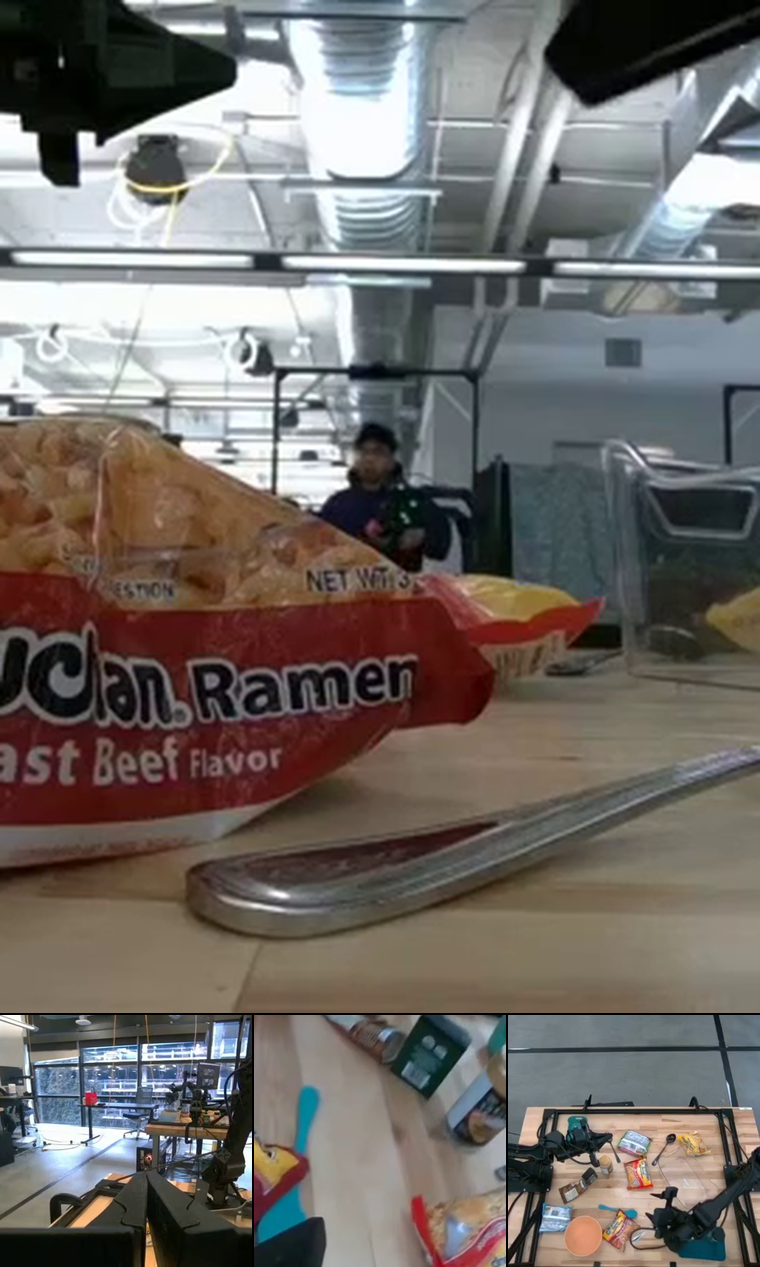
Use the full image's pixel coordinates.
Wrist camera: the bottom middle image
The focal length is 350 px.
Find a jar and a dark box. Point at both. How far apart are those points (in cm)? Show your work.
Jar: at (500, 1093), depth ≈ 32.6 cm
Dark box: at (430, 1050), depth ≈ 36.9 cm
Difference across the image ≈ 8.4 cm
Depth difference = 36.9 − 32.6 = 4.3 cm
Distance = √(difference across the image² + depth difference²) = √(8.4² + 4.3²) = 9.4 cm
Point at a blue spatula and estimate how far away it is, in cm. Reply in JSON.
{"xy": [284, 1215], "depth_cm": 25.5}
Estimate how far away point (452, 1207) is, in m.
0.30
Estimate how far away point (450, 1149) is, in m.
0.39
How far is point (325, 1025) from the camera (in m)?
0.40
